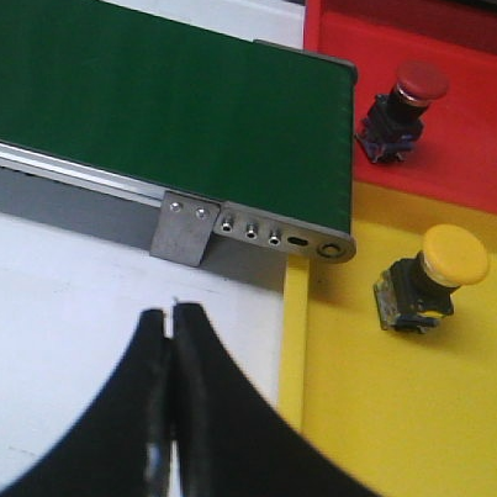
> Is the red button at 421,79 close enough for the gripper's fingertips, given they can travel 300 millimeters at most?
Options: No | Yes
No
> Right or left — which way should the gripper go to line up with the yellow tray at 450,411?
Options: left | right
right
> Which way along the left-right axis of the frame is the hand from the yellow button at 456,257?
Options: right | left
left
> Looking at the frame, which way is the yellow button at 456,257 from the red button at 421,79, up or down?
Options: down | up
down
> In the image, which vertical direction moves the gripper toward the yellow tray at 450,411?
Options: up | down
down
> Advancing 400 millimeters: do the gripper fingertips pass the yellow tray at 450,411?
Options: Yes | No
Yes
